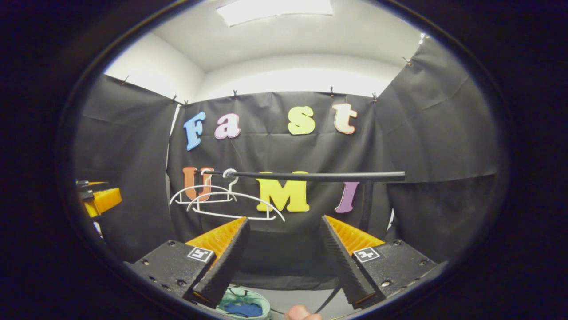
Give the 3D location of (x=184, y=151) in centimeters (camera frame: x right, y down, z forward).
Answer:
(-81.0, -10.8, 93.3)

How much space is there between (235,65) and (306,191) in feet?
7.90

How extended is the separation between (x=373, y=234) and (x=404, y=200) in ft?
1.28

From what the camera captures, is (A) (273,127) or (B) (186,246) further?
(A) (273,127)

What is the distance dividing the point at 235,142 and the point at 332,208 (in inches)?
32.70

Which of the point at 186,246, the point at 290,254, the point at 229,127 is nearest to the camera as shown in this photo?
the point at 186,246

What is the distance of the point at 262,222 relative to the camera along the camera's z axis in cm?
87.8

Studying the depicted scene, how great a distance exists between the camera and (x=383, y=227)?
793 millimetres

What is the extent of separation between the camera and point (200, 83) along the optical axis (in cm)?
180.7

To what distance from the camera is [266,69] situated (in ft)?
5.31

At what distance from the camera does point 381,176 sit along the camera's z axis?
20.9cm

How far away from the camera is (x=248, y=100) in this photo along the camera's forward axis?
1.03m

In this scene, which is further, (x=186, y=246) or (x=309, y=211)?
(x=309, y=211)

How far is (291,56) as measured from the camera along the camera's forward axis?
1.61 m

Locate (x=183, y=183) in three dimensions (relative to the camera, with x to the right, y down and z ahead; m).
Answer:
(-0.775, 0.178, 0.879)

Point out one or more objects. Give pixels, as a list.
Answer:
- pale green hamper (262, 302)

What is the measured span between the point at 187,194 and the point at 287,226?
29.88 inches

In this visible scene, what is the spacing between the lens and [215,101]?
3.417ft
